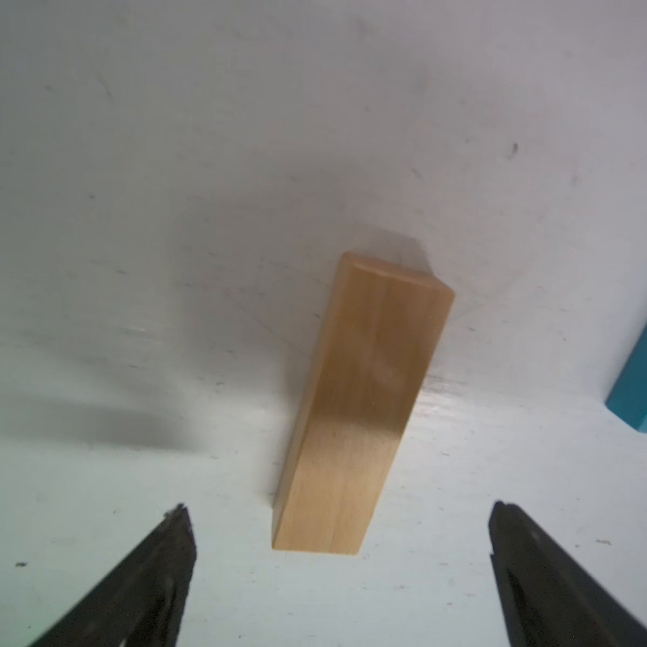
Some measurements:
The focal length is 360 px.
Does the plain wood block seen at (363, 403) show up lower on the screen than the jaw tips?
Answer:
no
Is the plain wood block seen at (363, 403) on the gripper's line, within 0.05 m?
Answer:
yes
